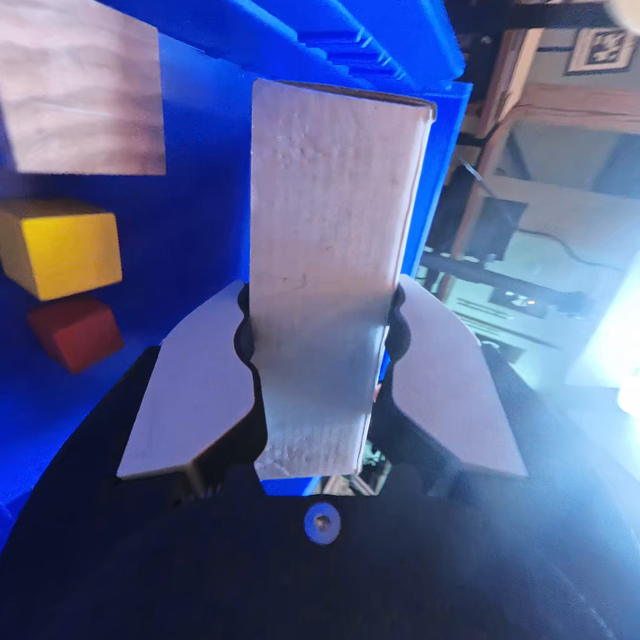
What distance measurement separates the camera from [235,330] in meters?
0.097

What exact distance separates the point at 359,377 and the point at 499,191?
3.617 meters

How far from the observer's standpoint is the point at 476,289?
16.170ft

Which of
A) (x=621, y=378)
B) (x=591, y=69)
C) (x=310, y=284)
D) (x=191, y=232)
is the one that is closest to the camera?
(x=310, y=284)

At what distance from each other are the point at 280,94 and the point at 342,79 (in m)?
0.104

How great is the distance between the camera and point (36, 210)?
3.70 inches

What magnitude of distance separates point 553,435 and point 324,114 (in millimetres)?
99

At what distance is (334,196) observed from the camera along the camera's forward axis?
0.097 meters

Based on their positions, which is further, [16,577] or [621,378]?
[621,378]

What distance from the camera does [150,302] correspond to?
161mm

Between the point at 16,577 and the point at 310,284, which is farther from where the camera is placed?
the point at 310,284

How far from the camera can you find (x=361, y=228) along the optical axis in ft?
0.332

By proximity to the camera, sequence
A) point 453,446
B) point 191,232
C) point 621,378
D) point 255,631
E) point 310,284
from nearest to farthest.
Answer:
point 255,631 → point 453,446 → point 310,284 → point 191,232 → point 621,378

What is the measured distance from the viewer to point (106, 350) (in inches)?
5.03

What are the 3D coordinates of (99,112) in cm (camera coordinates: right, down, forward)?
(-5.8, -5.4, 7.9)

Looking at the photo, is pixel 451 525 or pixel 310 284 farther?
pixel 310 284

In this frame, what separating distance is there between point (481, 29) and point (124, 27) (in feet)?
3.803

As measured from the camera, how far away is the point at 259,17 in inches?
3.79

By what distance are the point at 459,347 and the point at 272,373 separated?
2.64 inches

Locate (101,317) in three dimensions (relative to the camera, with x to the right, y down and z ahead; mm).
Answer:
(-84, -1, 121)

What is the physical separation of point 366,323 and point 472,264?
0.438 metres

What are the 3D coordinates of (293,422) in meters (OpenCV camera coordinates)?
(-0.011, 0.041, 0.131)

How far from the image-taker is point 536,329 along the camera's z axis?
454.4 cm
